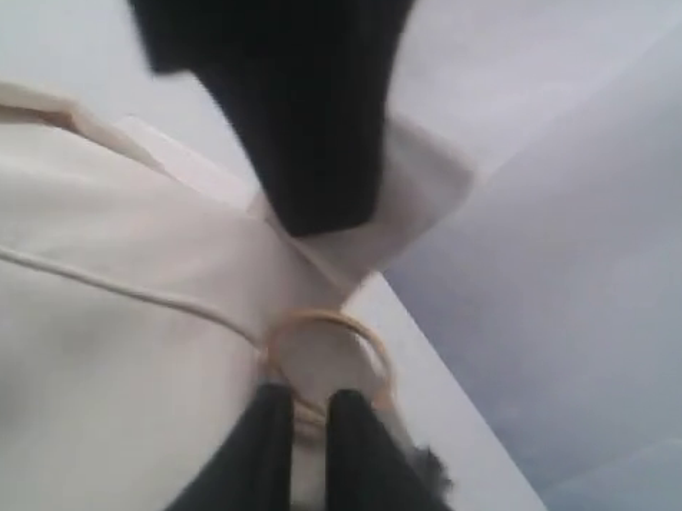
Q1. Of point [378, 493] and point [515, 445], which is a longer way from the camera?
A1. Point [515, 445].

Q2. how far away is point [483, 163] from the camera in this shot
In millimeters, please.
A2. 544 mm.

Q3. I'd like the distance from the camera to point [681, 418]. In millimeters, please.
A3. 522 mm.

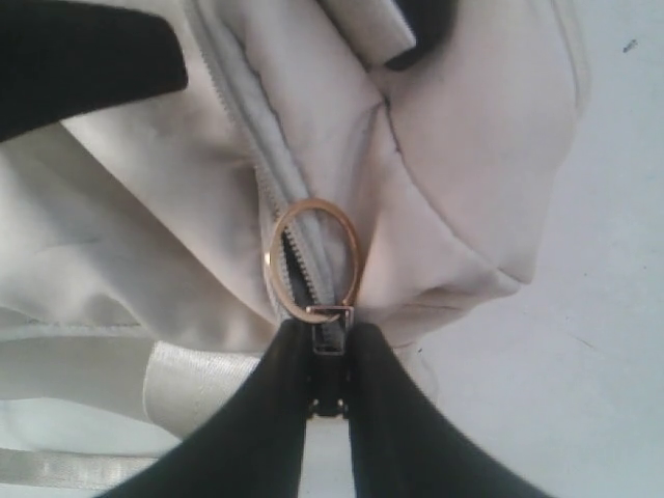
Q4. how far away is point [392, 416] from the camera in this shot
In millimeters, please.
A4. 79 mm.

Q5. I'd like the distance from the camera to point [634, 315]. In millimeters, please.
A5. 252 mm.

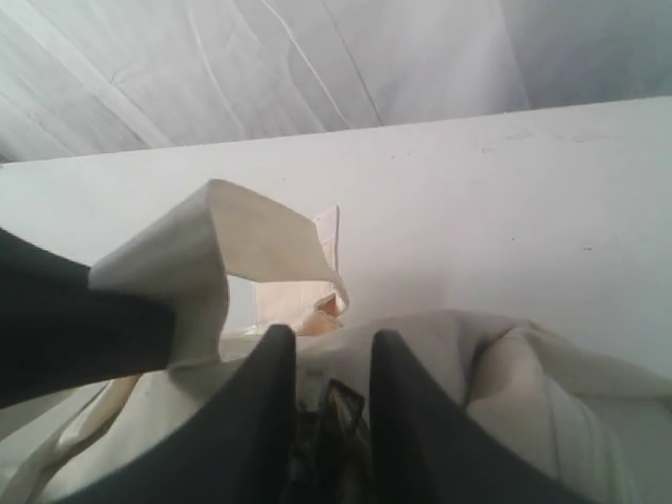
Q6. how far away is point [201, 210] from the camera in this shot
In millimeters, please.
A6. 155 mm.

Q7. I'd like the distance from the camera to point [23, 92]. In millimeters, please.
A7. 880 mm.

